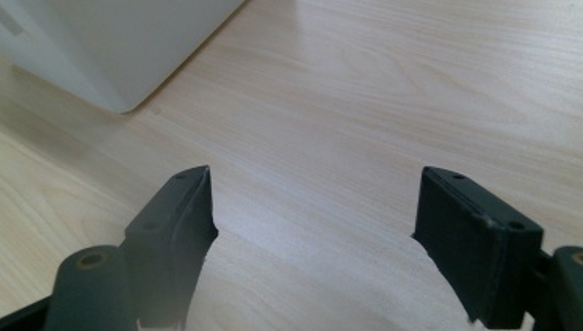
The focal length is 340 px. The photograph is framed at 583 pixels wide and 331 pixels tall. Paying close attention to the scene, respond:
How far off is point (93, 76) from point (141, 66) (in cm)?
3.0

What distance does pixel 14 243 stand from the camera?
0.184 meters

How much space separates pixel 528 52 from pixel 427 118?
0.271ft

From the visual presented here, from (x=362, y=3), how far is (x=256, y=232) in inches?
7.46

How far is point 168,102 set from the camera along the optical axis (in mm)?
226

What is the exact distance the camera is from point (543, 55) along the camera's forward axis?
0.208 meters

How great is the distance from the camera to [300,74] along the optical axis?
0.225 metres

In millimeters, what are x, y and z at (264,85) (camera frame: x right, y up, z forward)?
(-18, 52, 224)

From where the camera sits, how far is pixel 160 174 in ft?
0.645

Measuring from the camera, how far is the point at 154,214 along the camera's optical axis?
0.074m

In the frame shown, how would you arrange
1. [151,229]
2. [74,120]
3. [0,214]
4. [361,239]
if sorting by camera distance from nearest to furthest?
1. [151,229]
2. [361,239]
3. [0,214]
4. [74,120]

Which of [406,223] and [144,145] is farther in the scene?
[144,145]

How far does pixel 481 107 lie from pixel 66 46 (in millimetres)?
226

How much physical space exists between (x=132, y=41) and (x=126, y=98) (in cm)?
3.5

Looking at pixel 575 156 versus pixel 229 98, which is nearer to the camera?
pixel 575 156

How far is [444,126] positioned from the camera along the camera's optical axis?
7.51 inches

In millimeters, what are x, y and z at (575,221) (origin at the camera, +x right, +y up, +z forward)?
(129, -26, 156)

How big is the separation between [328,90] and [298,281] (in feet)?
0.387

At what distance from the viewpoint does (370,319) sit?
0.474ft

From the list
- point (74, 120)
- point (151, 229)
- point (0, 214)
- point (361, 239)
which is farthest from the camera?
point (74, 120)

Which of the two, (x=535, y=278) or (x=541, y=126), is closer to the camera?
(x=535, y=278)

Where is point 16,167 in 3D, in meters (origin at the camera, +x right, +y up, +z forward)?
(-0.178, -0.001, 0.214)

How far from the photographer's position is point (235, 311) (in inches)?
6.01
